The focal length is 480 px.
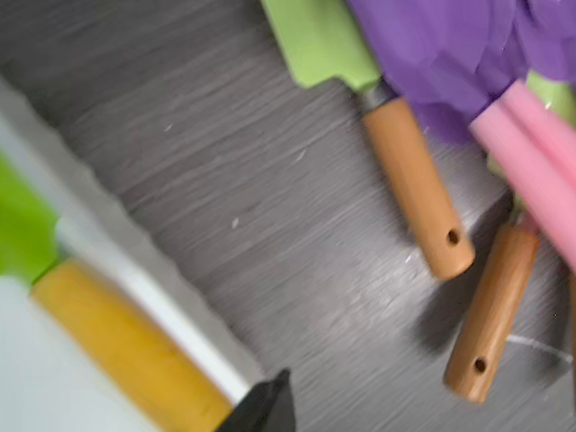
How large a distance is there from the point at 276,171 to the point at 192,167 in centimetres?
3.4

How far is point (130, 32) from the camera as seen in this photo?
0.676 ft

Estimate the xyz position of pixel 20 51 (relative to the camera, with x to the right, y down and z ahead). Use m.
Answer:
(-0.094, -0.059, 0.206)

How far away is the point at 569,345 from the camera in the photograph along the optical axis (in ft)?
0.86

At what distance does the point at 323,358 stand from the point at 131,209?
106mm

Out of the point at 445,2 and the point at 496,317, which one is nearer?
the point at 445,2

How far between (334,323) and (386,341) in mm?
29

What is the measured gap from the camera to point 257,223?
228mm

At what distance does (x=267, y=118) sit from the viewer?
0.22 meters

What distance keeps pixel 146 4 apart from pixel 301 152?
82 mm

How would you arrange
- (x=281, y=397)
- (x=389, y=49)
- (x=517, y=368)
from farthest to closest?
(x=517, y=368), (x=389, y=49), (x=281, y=397)

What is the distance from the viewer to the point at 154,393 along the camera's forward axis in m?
0.20

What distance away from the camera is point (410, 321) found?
9.71 inches

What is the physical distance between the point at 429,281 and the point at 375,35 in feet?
0.39

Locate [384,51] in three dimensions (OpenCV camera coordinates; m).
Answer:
(0.038, -0.063, 0.188)

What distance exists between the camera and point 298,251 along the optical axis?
0.763 feet

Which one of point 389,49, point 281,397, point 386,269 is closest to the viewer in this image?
point 281,397

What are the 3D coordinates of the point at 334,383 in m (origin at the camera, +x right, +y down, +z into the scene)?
(0.025, 0.075, 0.250)

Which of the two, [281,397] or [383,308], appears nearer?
[281,397]

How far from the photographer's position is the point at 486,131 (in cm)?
19.3

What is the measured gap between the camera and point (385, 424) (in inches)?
10.16

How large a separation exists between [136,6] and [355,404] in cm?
19.5

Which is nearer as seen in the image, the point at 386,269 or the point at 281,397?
the point at 281,397
